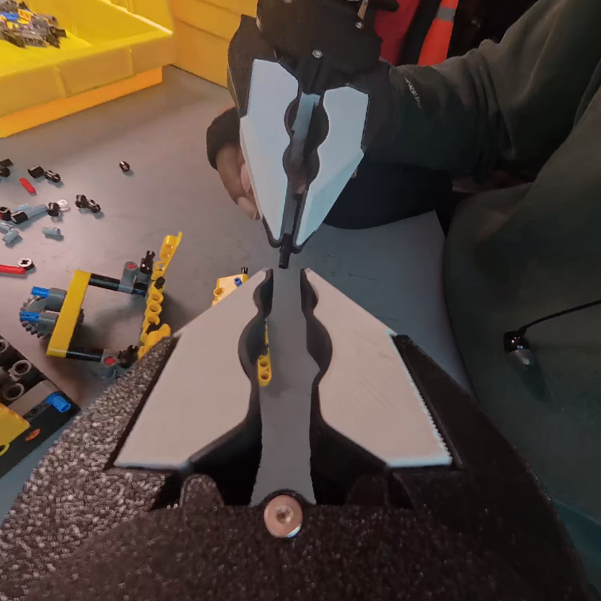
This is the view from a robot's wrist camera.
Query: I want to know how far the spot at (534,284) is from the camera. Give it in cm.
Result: Approximately 20.4 centimetres.
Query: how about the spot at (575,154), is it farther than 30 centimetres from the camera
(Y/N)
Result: N.
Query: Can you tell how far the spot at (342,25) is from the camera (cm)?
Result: Approximately 19.5 centimetres.
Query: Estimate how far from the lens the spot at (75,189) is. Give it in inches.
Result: Approximately 10.2 inches.
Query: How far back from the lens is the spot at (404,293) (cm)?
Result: Approximately 27.2 centimetres.
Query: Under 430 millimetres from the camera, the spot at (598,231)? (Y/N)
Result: Y.
